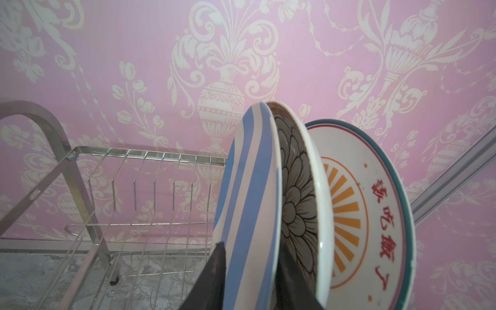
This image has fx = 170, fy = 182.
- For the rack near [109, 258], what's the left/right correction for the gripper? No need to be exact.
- Left 28 cm
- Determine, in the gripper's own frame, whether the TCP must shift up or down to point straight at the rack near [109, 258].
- Down
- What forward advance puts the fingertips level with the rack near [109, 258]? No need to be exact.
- 16 cm
